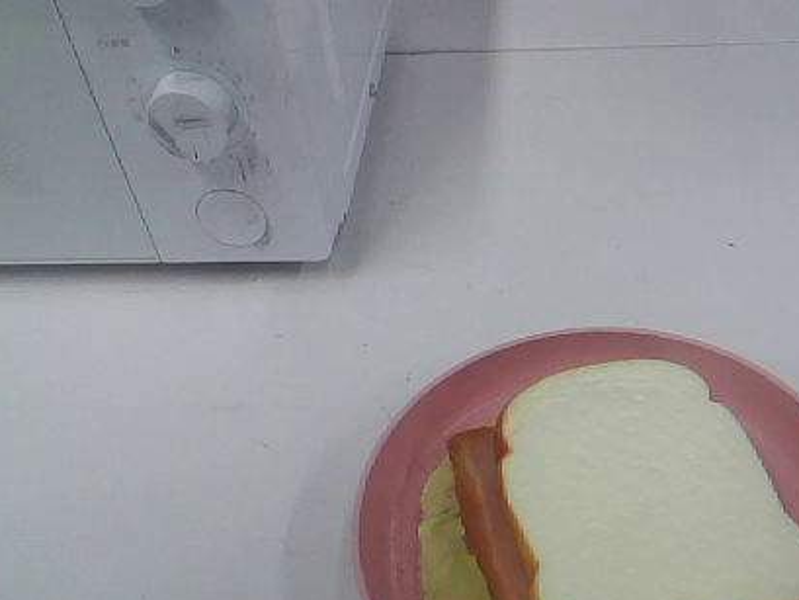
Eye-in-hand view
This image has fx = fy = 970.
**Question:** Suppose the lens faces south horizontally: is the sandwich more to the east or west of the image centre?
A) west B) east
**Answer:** A) west

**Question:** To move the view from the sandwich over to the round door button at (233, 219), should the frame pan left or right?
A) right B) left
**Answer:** B) left

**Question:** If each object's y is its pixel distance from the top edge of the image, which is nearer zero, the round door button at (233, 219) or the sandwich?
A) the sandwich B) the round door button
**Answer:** B) the round door button

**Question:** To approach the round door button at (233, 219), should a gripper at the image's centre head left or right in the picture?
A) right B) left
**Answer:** B) left

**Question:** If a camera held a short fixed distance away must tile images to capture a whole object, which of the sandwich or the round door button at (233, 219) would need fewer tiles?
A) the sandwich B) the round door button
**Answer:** B) the round door button

